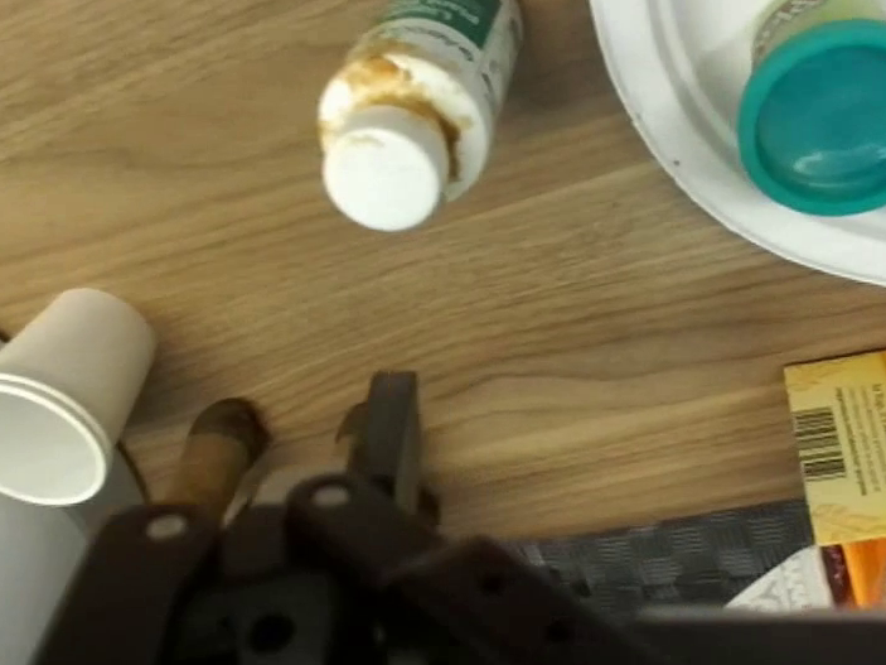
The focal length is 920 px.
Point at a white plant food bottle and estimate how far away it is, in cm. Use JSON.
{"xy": [414, 97], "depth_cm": 21.3}
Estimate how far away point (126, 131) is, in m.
0.324
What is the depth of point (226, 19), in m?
0.293
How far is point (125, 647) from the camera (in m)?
0.089
